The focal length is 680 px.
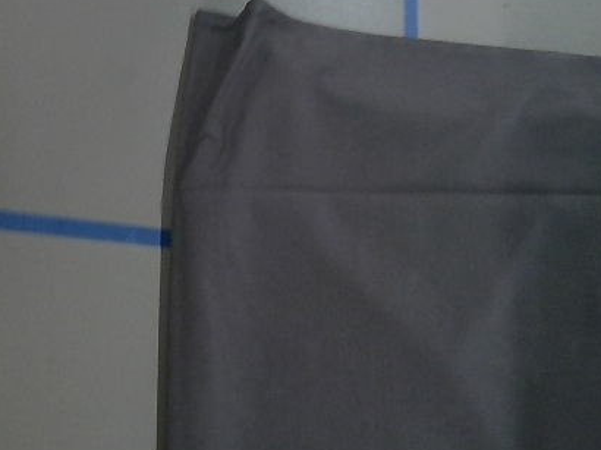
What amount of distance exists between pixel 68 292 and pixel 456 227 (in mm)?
233

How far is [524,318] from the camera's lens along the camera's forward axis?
0.436 meters

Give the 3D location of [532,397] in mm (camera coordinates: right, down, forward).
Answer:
(143, 107, 430)

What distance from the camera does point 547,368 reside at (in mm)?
437

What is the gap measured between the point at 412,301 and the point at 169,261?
0.481ft

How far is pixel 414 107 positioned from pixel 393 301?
0.397 feet

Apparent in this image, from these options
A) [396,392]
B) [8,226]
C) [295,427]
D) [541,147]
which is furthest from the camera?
[541,147]

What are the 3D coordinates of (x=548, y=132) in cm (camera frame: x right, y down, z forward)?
(16.6, -6.2, 46.4)

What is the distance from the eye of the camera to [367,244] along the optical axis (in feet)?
1.316

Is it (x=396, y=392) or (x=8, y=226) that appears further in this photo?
(x=396, y=392)

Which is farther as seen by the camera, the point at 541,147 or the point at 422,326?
the point at 541,147

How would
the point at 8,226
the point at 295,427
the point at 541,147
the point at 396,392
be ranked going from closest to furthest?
the point at 8,226 < the point at 295,427 < the point at 396,392 < the point at 541,147

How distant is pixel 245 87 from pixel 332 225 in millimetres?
93

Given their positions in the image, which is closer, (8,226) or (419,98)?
(8,226)

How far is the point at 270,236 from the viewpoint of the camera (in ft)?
1.240

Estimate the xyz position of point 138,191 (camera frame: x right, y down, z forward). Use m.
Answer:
(-0.086, -0.018, 0.356)

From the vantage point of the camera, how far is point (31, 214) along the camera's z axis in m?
0.334

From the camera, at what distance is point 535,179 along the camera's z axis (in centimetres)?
45.3

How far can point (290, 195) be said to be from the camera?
386 millimetres

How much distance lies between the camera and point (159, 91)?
0.368 metres

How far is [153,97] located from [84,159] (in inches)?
2.01

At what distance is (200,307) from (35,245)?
89 mm

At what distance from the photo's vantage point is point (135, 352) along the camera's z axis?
0.344m
